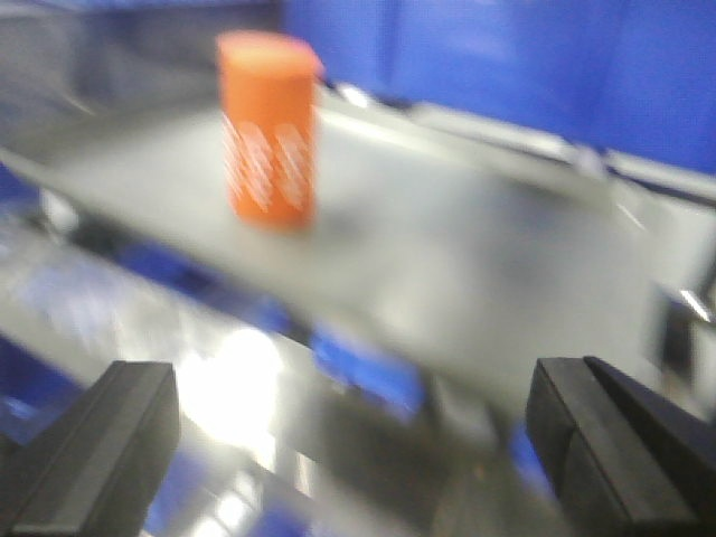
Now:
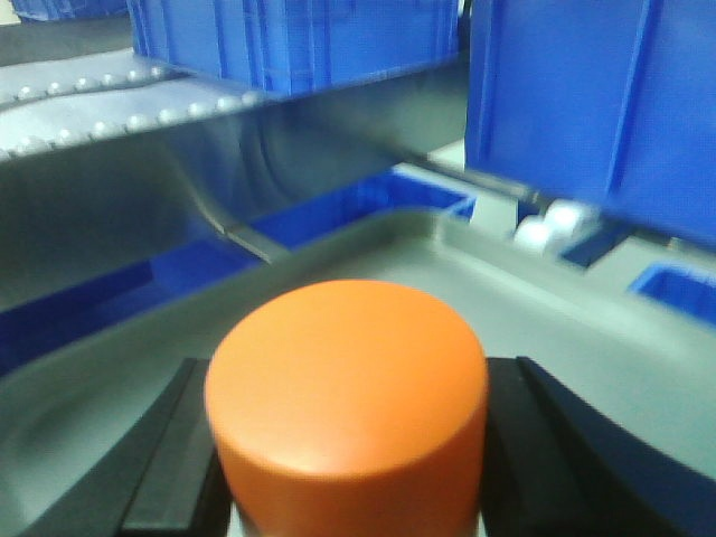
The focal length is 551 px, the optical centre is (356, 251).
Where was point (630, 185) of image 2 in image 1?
[399, 70]
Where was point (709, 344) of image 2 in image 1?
[434, 131]
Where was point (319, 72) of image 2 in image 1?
out of view
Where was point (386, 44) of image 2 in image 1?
out of view
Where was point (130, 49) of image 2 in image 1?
out of view
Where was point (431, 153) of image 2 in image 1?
hidden
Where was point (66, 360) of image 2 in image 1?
[34, 132]
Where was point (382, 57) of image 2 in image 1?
out of view
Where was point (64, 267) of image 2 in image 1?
out of view
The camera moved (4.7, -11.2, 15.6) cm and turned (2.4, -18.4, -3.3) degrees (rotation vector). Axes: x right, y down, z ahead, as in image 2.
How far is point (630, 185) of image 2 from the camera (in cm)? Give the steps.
Match in image 1: (399, 70)
Lens distortion: small
With the camera's turn undone = (399, 70) rotated by (-2.4, 18.4, 3.3) degrees = (597, 90)
Parallax in y = 90 - 185 = -95 px
Pixels from centre = 90 - 251 = -161 px
Depth = (focal length × move down - pixels from centre × move ahead) / parallax = (551 × (-11.2) - (-161) × 15.6) / (-95) = (-6171.2 - (-2511.6)) / (-95) = -3659.6 / (-95) = 38.5 cm
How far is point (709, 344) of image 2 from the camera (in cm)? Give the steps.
Match in image 1: (434, 131)
Lens distortion: small
With the camera's turn undone = (434, 131) rotated by (-2.4, 18.4, 3.3) degrees = (636, 154)
Parallax in y = 154 - 344 = -190 px
Pixels from centre = 154 - 251 = -97 px
Depth = (focal length × move down - pixels from centre × move ahead) / parallax = (551 × (-11.2) - (-97) × 15.6) / (-190) = (-6171.2 - (-1513.2)) / (-190) = -4658 / (-190) = 24.5 cm
